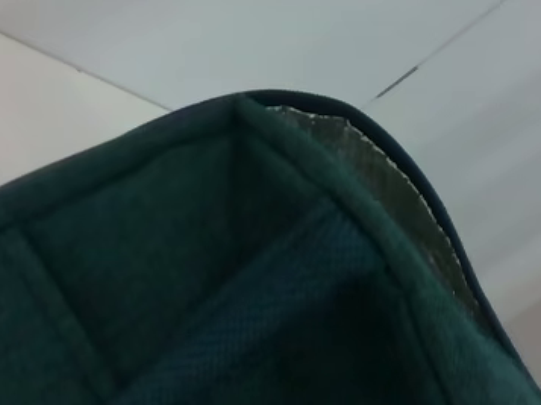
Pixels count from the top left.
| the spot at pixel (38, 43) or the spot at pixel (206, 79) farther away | the spot at pixel (206, 79) |
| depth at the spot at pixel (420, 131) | 875 millimetres |
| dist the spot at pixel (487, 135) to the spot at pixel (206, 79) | 398 millimetres |
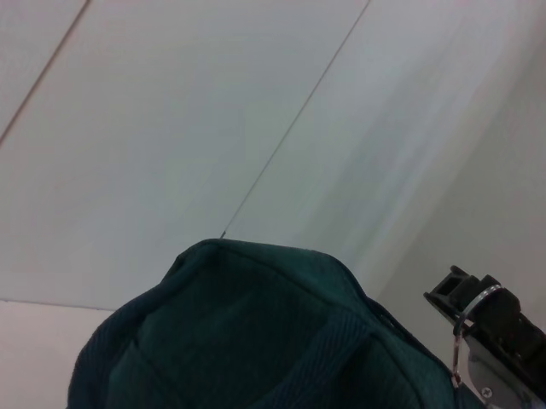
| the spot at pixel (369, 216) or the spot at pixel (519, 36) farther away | the spot at pixel (519, 36) |
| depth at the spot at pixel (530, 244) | 1593 millimetres |
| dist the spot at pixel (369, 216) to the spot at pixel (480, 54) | 468 millimetres |
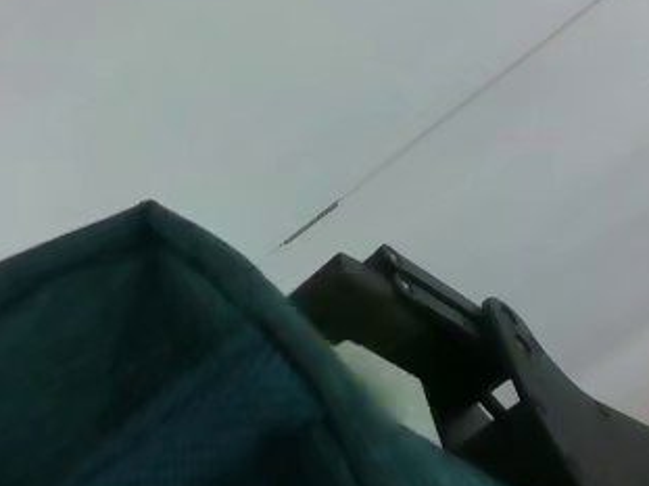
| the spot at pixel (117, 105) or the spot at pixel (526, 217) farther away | the spot at pixel (526, 217) |
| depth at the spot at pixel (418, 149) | 785 millimetres |
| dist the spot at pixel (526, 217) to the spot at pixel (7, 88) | 489 millimetres |
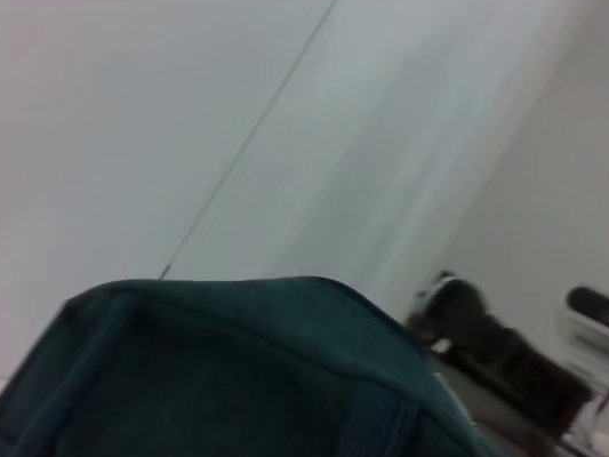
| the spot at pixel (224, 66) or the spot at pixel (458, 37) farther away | the spot at pixel (458, 37) |
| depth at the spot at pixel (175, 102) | 591 millimetres |
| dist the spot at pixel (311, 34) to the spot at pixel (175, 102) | 191 millimetres |
